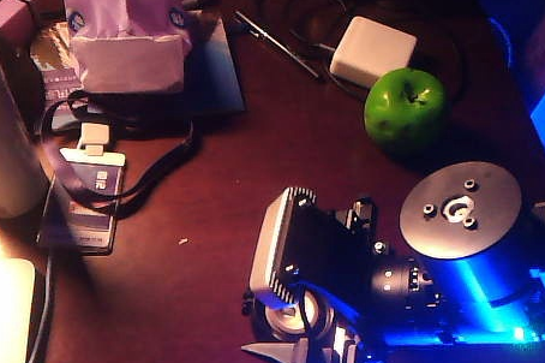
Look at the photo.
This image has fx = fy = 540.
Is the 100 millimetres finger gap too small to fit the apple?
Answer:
no
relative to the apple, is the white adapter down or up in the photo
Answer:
up
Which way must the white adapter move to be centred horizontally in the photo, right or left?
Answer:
left
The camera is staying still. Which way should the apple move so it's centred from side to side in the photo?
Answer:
left
